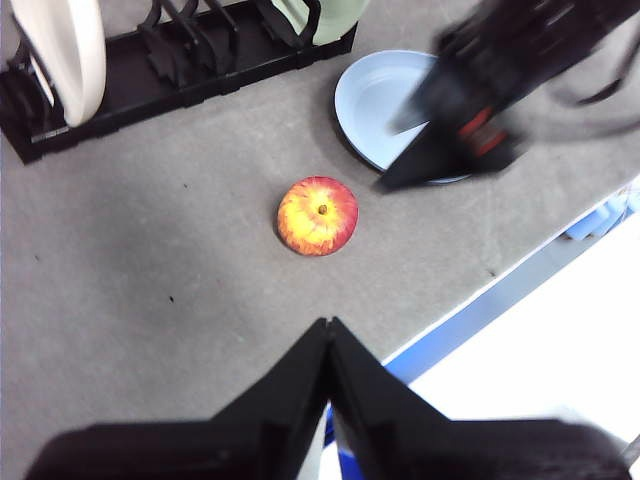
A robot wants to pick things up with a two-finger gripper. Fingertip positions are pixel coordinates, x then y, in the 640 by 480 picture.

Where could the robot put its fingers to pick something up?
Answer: [[274, 206], [359, 232]]

